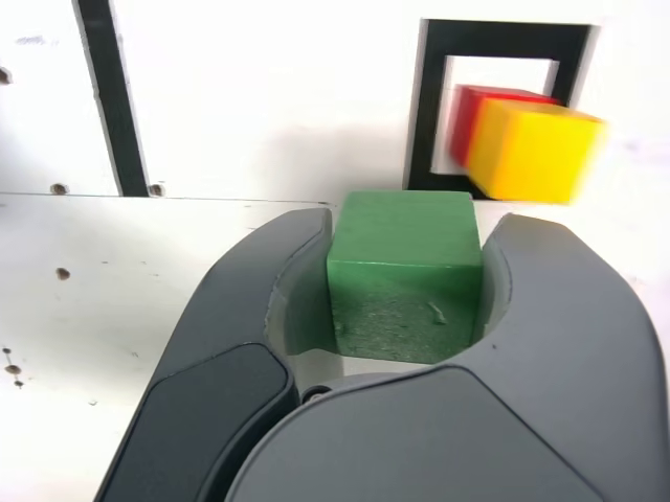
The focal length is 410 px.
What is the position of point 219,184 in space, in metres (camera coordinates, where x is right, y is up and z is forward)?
(-0.074, 0.044, 0.269)

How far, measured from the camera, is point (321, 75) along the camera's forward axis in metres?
0.239

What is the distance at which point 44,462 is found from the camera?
1.312 feet

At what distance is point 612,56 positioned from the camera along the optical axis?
9.32 inches

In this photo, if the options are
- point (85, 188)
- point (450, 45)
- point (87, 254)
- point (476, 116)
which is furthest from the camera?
point (87, 254)

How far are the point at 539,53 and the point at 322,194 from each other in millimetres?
153

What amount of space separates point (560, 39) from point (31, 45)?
0.301 meters

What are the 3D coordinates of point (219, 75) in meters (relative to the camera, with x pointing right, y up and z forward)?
(-0.066, 0.103, 0.238)

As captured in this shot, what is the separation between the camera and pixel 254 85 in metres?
0.241

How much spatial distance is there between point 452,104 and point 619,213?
14.7cm

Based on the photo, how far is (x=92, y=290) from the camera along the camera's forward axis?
0.306 metres

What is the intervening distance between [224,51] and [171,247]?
13.6 cm

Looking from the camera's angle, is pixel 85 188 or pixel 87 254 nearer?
pixel 85 188

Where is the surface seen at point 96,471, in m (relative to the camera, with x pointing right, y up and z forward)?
(-0.237, -0.222, 0.408)

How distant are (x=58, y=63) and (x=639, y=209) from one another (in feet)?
1.260

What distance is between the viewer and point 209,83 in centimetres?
24.0

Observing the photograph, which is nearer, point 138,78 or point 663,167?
point 138,78

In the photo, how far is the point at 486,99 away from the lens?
0.668 feet

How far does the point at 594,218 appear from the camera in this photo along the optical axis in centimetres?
28.5

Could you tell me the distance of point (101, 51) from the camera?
23.1 cm

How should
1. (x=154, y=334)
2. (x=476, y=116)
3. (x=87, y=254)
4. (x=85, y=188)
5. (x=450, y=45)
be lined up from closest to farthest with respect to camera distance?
(x=476, y=116) < (x=450, y=45) < (x=85, y=188) < (x=87, y=254) < (x=154, y=334)

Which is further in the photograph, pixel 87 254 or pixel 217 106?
pixel 87 254

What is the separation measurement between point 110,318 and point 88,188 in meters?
0.108
